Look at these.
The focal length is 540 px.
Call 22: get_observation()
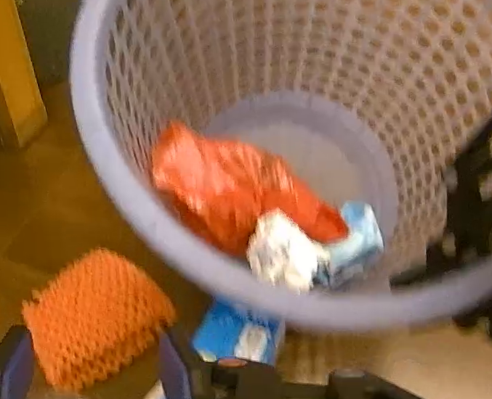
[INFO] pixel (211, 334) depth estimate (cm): 33.3
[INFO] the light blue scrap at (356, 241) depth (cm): 35.2
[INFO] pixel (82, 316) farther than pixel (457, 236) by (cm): 15.3
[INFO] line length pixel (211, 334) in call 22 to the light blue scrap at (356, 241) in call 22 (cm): 11.1
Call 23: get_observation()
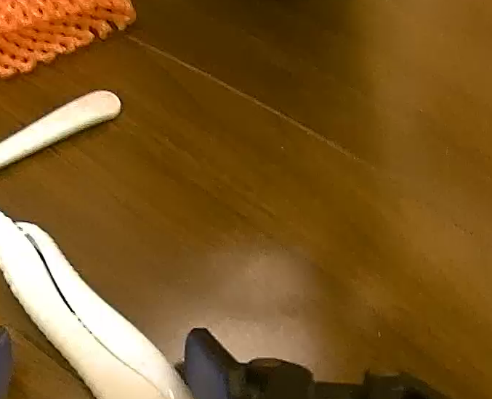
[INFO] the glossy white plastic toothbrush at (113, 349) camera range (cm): 15.7
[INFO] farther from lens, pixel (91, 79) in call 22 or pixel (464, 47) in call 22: pixel (464, 47) in call 22
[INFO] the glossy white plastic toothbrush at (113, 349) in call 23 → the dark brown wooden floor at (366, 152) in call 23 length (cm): 14.1
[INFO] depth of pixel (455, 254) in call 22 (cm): 20.6
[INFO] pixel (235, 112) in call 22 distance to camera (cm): 40.2
